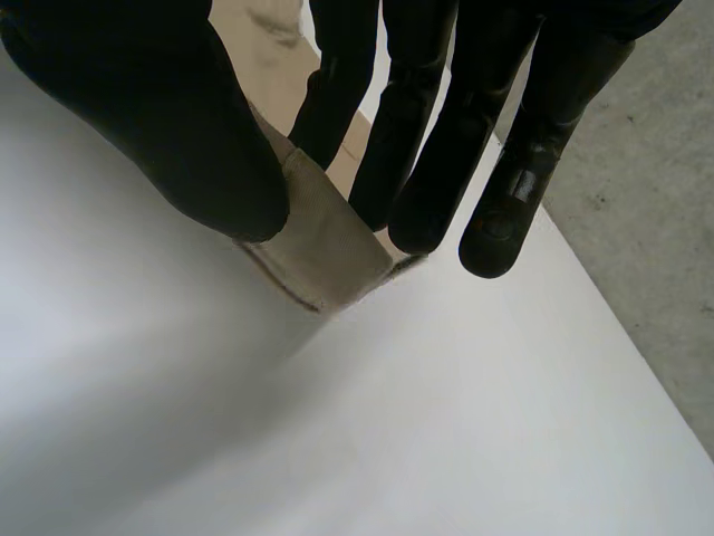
Straight-line distance, point (387, 470) to point (250, 306)? Give it in cm. Format: JSON

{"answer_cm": 14.7}

Which is further off, point (251, 515) or point (387, 470)? Format: JSON

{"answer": "point (387, 470)"}

Estimate how far from the lens point (694, 156) is. Give it in cm. Format: JSON

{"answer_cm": 57.3}

